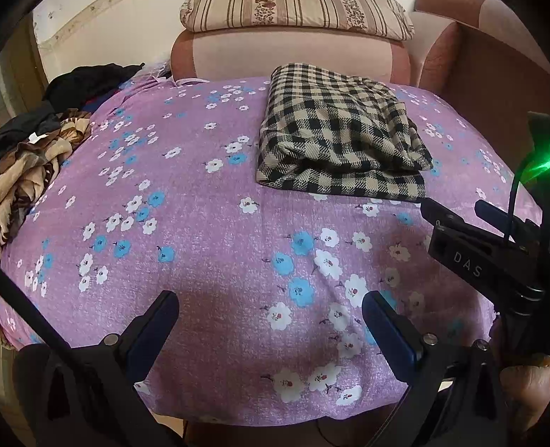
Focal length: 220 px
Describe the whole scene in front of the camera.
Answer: A purple cover with white and blue flowers is spread over a flat surface, with a folded checked cloth lying near the back. A pile of dark and brown fabric sits at the left edge, and a brown padded backrest is behind. Black gripper parts show along the bottom and right of the view.
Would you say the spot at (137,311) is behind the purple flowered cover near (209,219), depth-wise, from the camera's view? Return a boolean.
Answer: false
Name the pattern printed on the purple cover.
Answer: White and blue flowers
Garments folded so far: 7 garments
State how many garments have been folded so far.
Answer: 7 garments
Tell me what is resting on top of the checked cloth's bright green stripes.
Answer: The checked cloth has no bright green stripes; it is black and beige.
